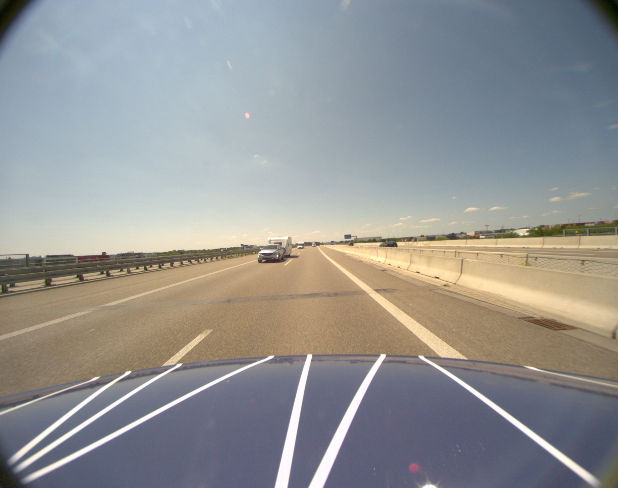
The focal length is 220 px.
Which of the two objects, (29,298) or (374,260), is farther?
(374,260)

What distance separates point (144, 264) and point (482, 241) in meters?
40.9

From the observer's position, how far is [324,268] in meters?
14.4

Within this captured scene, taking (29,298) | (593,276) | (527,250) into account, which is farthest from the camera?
(527,250)

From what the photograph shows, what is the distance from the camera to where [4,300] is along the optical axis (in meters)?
7.53

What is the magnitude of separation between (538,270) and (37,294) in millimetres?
17533

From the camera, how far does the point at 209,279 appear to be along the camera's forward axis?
10981 mm

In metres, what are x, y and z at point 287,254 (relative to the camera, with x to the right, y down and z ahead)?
(-2.55, 0.86, 24.37)

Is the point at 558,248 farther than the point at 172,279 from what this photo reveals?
Yes

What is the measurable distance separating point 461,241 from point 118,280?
4443 centimetres

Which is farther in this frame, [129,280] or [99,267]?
[99,267]

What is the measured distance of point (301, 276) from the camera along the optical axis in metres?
11.0

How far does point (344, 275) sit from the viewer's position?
10903 mm

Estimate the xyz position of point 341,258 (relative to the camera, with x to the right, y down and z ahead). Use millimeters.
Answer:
(3266, 1238, 22423)

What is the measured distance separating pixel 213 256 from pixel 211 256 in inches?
23.3

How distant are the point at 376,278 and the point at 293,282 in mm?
3711

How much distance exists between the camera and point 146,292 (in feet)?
27.1

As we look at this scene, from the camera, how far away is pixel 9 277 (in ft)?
27.0

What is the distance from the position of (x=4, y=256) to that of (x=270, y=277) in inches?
871

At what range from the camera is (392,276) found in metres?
10.2

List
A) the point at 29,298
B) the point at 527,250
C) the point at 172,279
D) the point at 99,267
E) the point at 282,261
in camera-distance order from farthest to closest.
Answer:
1. the point at 527,250
2. the point at 282,261
3. the point at 99,267
4. the point at 172,279
5. the point at 29,298

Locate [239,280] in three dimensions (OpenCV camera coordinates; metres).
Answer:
(-3.37, 1.62, 10.31)

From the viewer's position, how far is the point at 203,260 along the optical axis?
25.5 meters
